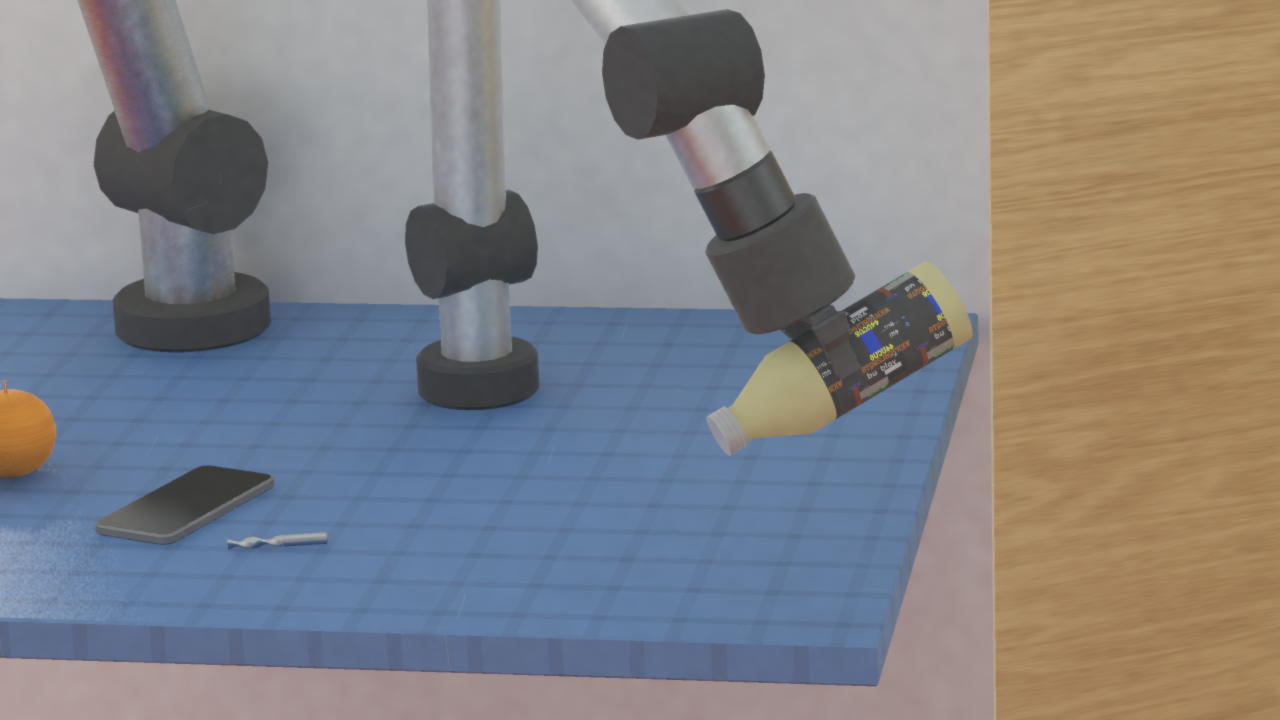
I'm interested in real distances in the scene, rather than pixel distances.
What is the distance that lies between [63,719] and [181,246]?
1.748ft

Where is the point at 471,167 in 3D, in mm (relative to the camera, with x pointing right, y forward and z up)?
(-131, 2938, 149)

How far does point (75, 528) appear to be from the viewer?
2.757 m

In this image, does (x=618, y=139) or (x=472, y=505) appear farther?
(x=618, y=139)

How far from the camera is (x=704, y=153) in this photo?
8.068 ft

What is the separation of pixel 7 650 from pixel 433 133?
1.905 ft

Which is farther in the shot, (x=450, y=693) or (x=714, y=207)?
(x=450, y=693)

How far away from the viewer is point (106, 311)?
3.280m

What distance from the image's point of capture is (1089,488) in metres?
3.348

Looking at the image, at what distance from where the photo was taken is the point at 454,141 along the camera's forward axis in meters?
2.932

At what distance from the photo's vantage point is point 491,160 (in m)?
2.943

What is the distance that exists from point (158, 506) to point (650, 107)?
1.839 ft

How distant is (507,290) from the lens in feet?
9.817

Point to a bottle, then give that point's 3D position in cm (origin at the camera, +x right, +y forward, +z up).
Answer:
[879,345], at (15.8, 250.0, 1.0)

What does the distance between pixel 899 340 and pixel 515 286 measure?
2.604ft

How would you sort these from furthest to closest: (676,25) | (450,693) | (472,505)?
(450,693)
(472,505)
(676,25)

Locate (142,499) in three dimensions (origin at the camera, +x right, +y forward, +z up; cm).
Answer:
(-36.6, 278.7, -10.2)

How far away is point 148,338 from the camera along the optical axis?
3158mm
